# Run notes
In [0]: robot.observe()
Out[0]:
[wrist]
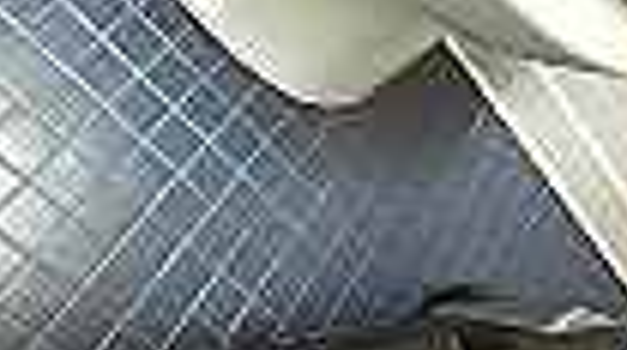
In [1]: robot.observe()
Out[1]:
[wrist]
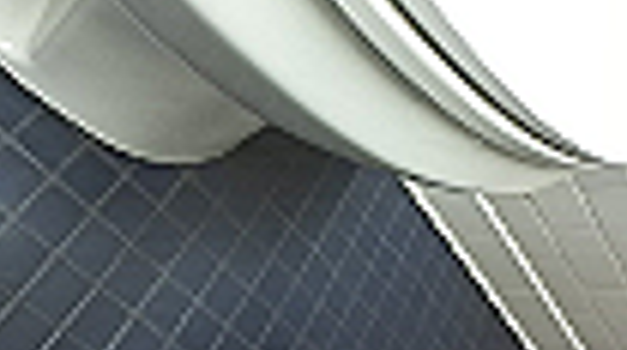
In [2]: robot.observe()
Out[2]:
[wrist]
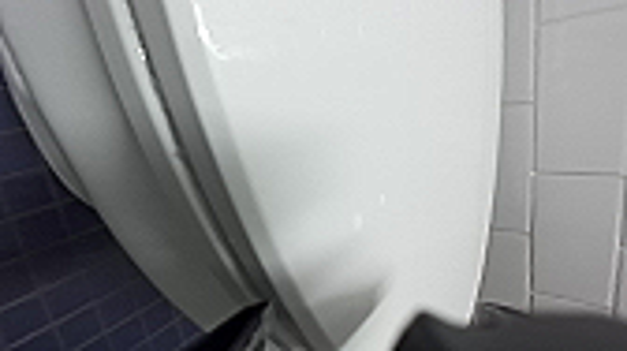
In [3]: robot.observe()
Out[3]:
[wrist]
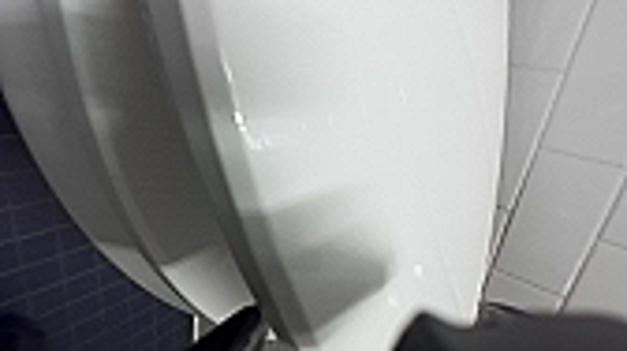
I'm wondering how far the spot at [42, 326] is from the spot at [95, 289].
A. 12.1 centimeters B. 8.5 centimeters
B. 8.5 centimeters

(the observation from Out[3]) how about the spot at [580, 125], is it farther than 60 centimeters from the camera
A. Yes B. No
B. No

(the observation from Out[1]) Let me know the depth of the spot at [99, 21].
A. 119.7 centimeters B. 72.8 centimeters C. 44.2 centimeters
C. 44.2 centimeters

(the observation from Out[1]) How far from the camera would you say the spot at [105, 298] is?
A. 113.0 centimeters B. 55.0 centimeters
B. 55.0 centimeters

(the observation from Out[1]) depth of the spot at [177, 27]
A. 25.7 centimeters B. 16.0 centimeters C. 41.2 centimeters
A. 25.7 centimeters

